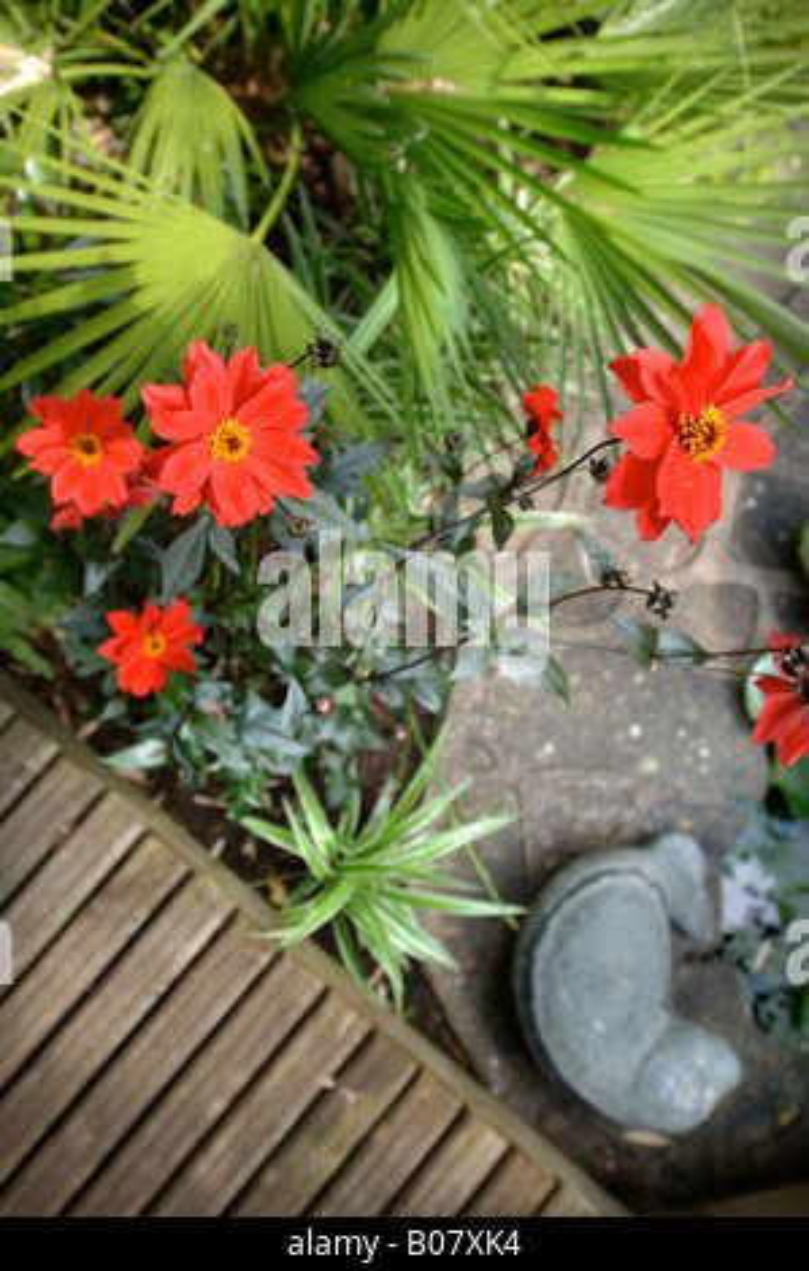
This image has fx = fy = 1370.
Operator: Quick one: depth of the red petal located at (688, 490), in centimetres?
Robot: 62.0 cm
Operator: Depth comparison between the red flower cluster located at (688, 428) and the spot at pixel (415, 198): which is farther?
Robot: the spot at pixel (415, 198)
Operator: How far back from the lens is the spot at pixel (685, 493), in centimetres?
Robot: 61.9 cm
